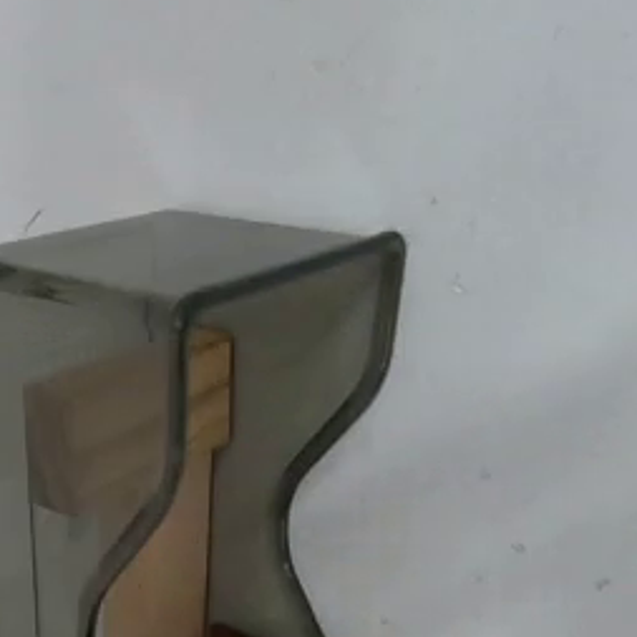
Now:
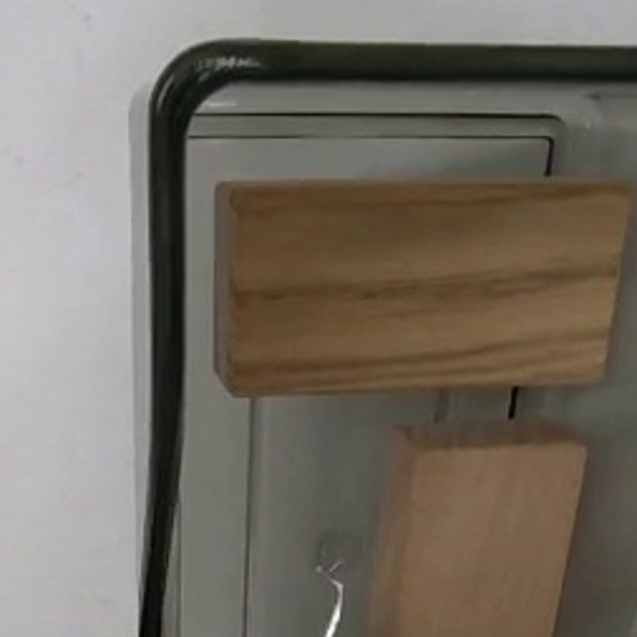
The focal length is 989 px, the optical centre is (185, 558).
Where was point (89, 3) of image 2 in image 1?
out of view
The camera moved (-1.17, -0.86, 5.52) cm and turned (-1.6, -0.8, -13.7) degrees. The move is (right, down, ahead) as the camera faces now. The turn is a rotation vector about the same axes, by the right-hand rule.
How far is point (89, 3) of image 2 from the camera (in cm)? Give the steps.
Match in image 1: out of view, so can't triangulate
Depth by eye ≈ 22.1 cm
